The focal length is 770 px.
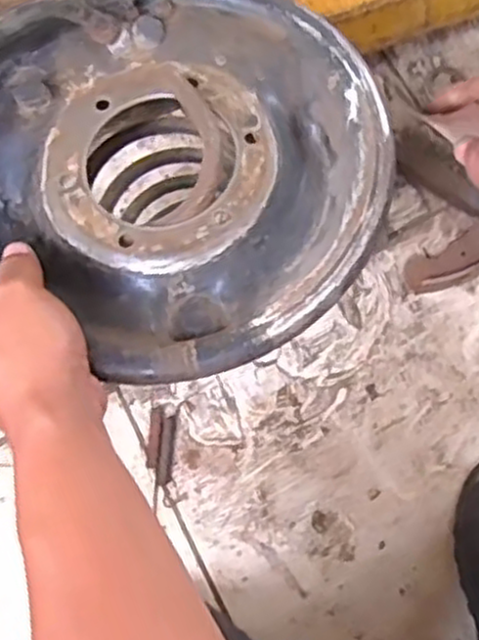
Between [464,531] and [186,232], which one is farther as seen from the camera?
[464,531]

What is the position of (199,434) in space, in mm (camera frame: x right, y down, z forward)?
(-37, 105, 723)

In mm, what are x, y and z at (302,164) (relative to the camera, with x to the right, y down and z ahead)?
(38, -94, 463)

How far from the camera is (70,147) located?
1.537ft

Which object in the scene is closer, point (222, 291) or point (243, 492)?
point (222, 291)

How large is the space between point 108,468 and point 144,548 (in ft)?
0.151

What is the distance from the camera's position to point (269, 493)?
2.320 ft

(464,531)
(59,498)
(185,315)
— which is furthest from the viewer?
(464,531)

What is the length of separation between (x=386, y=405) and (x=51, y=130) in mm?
401

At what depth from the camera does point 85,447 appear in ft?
1.159

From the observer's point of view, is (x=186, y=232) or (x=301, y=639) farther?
(x=301, y=639)

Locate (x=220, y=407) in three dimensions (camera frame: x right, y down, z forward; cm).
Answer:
(-1.8, 8.2, 72.7)

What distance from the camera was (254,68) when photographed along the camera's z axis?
1.558ft

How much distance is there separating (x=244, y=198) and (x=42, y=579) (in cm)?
23.2

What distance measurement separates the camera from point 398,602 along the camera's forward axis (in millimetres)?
674

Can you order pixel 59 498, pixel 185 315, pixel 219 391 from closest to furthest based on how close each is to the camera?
pixel 59 498 → pixel 185 315 → pixel 219 391

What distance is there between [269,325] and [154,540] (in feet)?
0.412

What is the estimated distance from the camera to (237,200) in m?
0.446

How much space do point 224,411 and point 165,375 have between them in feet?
1.071

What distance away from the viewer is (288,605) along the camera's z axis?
67.7 cm

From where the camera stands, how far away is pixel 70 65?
1.612ft

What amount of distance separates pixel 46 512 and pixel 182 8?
32.8cm

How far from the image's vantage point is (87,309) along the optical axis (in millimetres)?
445
